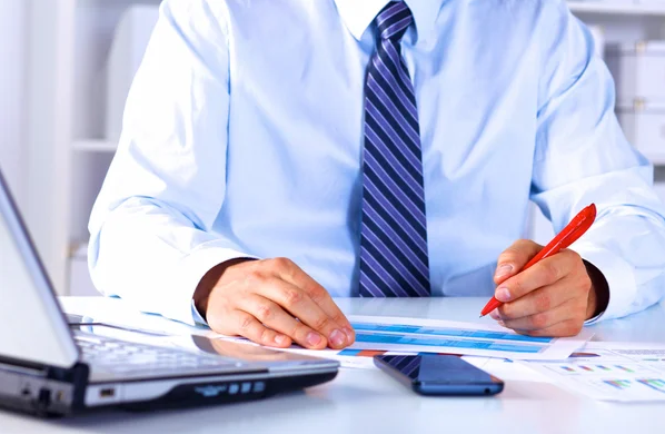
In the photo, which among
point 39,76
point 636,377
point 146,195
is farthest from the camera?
point 39,76

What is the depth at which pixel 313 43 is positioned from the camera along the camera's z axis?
52.4 inches

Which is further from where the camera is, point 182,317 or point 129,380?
point 182,317

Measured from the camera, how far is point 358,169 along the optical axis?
4.31 ft

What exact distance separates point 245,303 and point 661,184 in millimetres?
1989

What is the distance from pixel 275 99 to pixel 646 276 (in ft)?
1.88

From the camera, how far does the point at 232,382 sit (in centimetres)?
57

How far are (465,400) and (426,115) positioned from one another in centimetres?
79

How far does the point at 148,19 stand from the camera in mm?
2111

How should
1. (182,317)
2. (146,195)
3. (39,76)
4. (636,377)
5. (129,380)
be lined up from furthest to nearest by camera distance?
(39,76) > (146,195) > (182,317) > (636,377) > (129,380)

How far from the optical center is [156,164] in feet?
3.94

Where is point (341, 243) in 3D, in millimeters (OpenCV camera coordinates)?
(14, 39, 1312)

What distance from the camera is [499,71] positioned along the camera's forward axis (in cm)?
142

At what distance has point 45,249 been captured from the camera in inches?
85.8

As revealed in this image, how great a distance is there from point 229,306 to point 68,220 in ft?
4.65

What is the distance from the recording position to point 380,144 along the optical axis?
49.5 inches

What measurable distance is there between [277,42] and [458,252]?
1.38ft

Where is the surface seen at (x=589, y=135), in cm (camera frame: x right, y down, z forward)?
(41, -13, 142)

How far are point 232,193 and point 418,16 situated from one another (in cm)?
39

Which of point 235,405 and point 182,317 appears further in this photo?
point 182,317

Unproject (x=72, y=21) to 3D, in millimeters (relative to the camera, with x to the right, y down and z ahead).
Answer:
(-621, -467, 2117)

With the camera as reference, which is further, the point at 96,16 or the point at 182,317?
the point at 96,16

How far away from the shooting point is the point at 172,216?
3.74 ft
